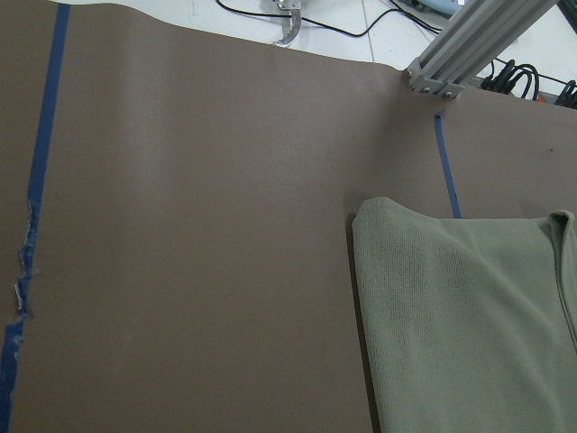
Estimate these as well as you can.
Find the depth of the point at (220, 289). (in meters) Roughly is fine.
~0.33 m
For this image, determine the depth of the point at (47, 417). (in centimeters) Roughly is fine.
~26 cm
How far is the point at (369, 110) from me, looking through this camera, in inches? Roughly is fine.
~18 in
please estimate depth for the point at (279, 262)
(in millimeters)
~357 mm
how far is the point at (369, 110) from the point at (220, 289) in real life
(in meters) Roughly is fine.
~0.26 m
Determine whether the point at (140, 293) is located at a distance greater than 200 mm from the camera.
yes
